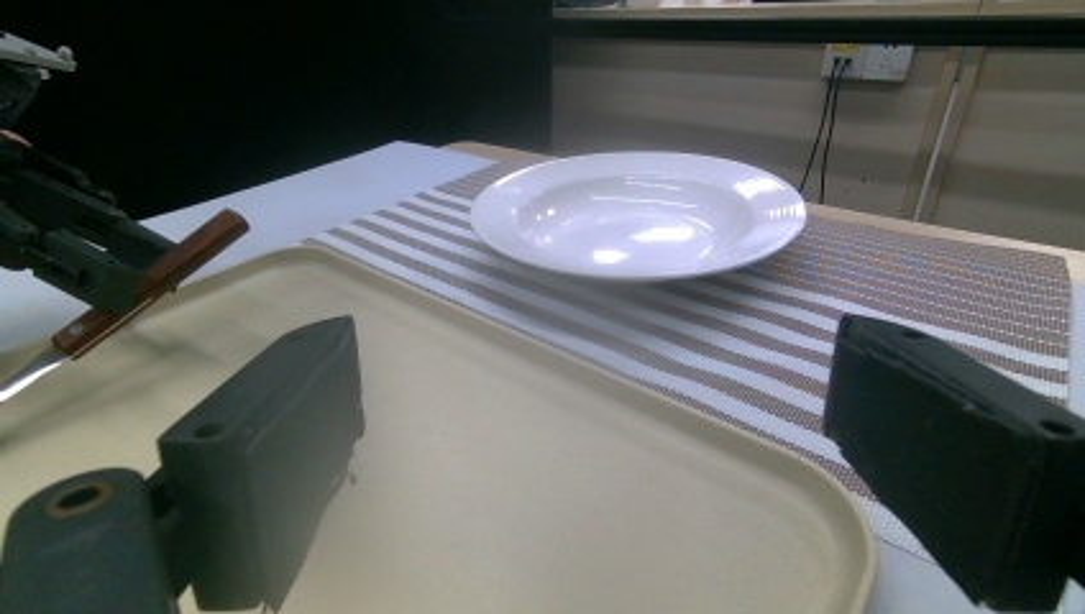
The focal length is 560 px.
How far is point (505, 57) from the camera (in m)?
1.233
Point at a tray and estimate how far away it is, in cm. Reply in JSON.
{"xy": [556, 495], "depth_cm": 20.4}
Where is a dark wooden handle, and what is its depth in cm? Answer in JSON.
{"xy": [85, 333], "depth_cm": 25.1}
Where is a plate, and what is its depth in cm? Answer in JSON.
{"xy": [638, 216], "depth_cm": 40.9}
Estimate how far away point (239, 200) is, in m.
0.526
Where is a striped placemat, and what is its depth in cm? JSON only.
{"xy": [720, 338], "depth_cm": 28.5}
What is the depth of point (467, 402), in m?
0.251
